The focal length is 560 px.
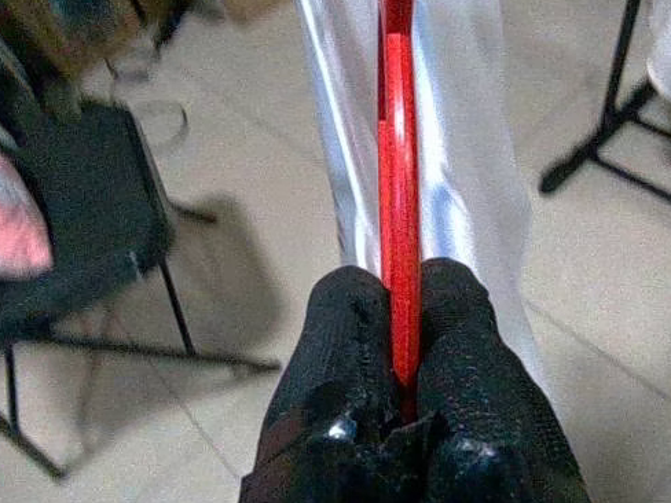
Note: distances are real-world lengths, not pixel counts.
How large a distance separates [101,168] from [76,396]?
0.486 m

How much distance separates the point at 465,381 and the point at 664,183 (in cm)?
111.0

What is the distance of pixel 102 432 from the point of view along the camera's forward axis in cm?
102.8

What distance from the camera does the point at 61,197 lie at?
33.35 inches

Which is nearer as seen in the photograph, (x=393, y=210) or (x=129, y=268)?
(x=393, y=210)

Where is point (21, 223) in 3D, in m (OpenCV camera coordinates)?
(-0.425, -0.039, 0.756)

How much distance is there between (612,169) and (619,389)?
1.396ft

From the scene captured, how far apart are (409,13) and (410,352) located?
0.049 meters

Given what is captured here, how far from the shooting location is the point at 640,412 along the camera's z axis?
80.6cm

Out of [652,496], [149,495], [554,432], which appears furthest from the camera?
[149,495]

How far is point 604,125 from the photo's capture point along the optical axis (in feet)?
3.400

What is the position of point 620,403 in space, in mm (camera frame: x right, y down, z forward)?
(435, 231, 818)

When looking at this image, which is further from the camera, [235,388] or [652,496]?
[235,388]

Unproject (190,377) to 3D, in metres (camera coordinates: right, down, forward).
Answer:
(-0.273, 0.237, 1.055)

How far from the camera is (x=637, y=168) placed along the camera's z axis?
1.021 m

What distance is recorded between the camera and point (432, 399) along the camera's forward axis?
0.064 m

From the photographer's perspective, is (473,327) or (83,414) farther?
(83,414)

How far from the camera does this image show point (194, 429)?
0.991 m

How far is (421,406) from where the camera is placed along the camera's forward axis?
0.065 m

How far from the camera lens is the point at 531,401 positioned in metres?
0.063

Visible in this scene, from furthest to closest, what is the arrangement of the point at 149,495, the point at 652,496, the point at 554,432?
1. the point at 149,495
2. the point at 652,496
3. the point at 554,432

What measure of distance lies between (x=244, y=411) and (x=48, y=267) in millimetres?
410

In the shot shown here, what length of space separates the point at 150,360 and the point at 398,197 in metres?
1.109
